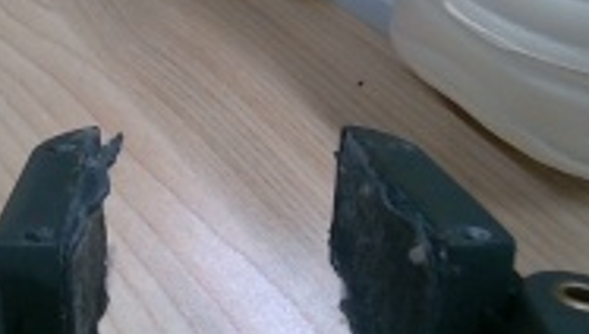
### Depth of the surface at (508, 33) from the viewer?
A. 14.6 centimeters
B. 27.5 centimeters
A

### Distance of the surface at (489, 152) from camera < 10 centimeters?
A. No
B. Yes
A

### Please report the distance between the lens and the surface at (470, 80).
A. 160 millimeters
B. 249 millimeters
A

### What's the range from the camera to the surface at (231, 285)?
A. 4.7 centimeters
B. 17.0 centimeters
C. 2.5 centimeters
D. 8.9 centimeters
B

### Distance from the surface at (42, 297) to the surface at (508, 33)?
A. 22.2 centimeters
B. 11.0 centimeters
B

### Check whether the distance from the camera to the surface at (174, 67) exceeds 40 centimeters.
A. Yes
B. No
B

